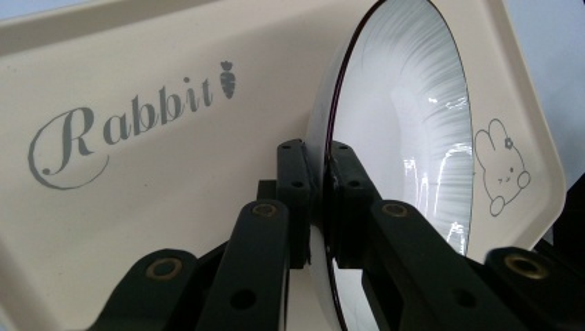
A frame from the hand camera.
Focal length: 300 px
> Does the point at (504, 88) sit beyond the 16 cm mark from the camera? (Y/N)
Y
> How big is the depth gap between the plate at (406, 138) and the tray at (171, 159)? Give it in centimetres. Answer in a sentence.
The plate at (406, 138) is farther from the camera than the tray at (171, 159) by 5.2 cm.
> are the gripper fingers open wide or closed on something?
They're closed on the rim of a white dish.
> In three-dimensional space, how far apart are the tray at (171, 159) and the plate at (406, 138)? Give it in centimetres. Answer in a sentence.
The segment joining the tray at (171, 159) and the plate at (406, 138) has a length of 14.5 cm.
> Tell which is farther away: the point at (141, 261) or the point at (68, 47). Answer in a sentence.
Of the point at (141, 261) and the point at (68, 47), the one farther from the camera is the point at (68, 47).
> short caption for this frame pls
Gripper holding a dish over a Rabbit tray
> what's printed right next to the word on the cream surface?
a small grey carrot
